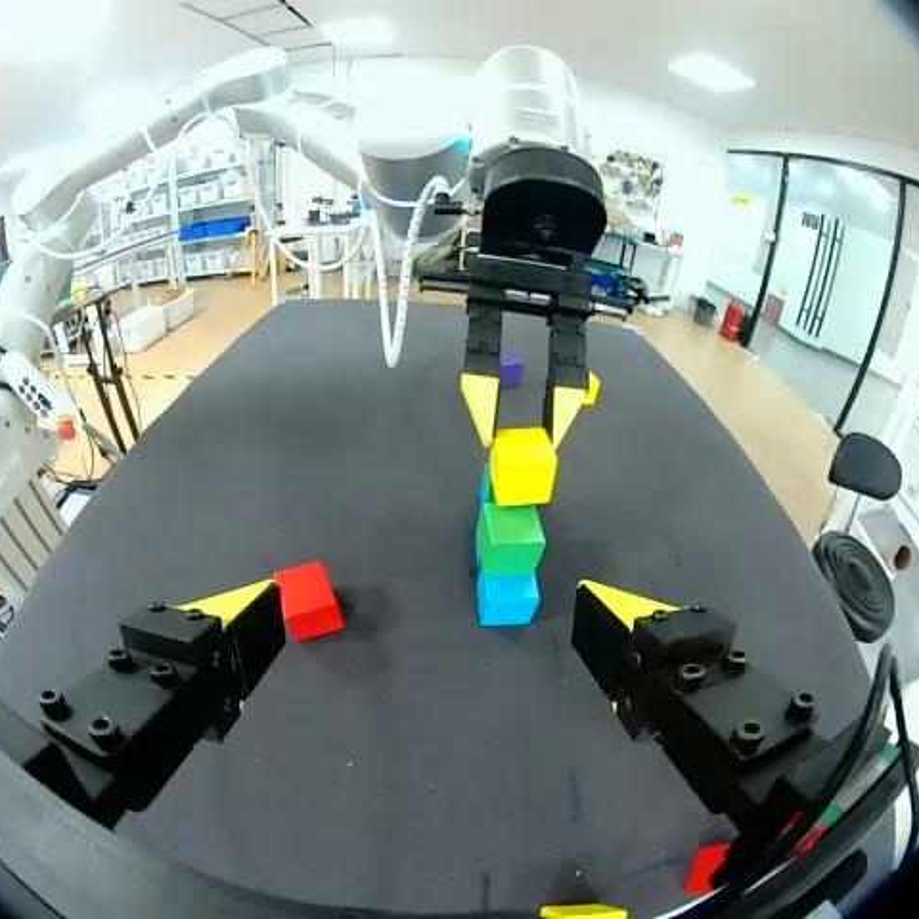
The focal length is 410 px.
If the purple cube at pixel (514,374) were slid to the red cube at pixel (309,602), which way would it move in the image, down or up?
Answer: down
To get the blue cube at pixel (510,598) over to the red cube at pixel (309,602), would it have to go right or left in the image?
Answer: left
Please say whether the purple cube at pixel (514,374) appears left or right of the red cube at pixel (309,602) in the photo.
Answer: right
